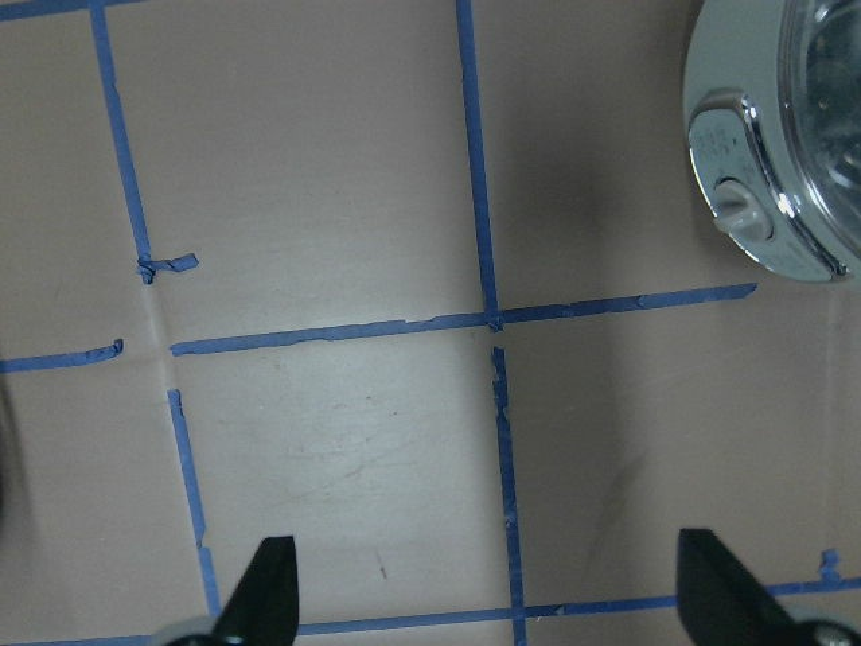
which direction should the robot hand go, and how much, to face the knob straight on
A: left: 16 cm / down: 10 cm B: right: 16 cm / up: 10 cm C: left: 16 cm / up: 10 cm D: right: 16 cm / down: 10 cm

B

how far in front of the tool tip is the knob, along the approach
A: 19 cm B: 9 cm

A

